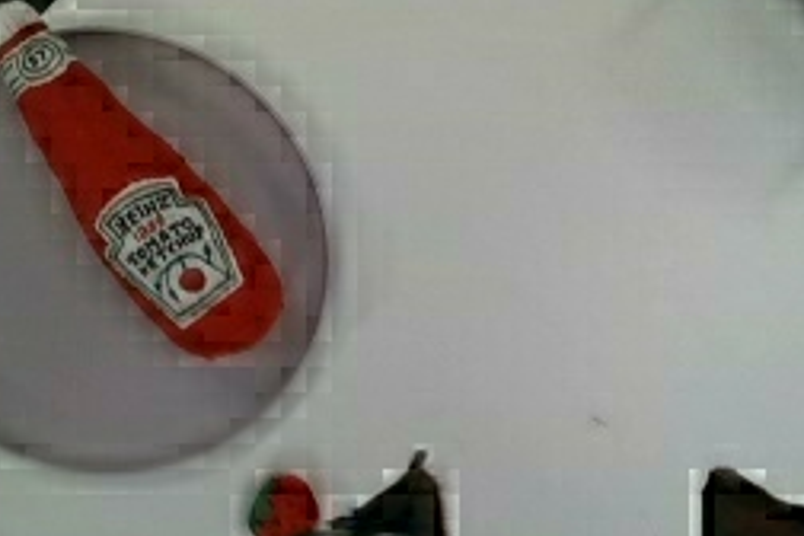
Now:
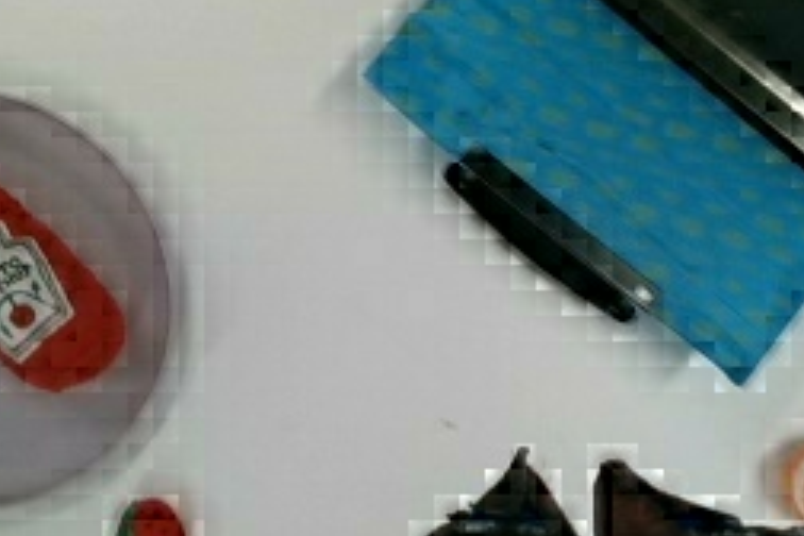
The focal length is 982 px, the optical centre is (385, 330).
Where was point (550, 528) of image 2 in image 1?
on the gripper
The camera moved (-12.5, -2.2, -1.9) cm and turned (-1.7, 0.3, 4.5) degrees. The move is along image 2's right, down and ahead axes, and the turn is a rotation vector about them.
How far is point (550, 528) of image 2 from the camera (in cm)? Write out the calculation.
Match in image 1: it moves with the camera, so can't triangulate
Depth by eye ≈ 14.0 cm
